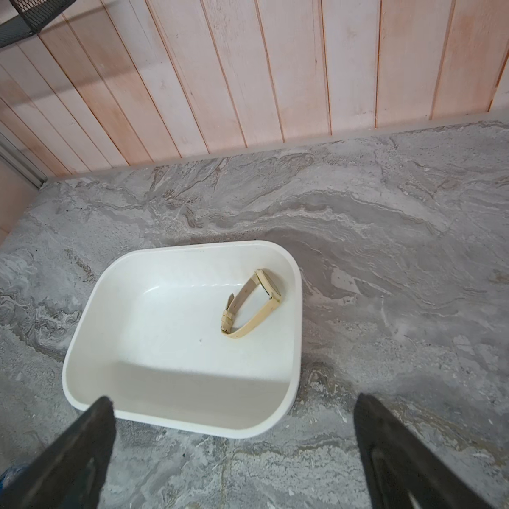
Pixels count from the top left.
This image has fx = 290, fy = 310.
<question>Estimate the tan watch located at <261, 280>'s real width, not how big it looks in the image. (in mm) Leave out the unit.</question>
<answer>43</answer>
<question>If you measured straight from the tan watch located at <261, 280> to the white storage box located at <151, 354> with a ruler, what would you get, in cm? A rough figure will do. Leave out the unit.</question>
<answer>16</answer>
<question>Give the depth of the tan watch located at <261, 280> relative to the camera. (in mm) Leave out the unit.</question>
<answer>303</answer>
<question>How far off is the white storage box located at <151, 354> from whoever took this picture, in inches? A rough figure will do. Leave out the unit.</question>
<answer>14</answer>
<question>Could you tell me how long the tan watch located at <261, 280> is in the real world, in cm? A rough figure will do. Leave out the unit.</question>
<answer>8</answer>
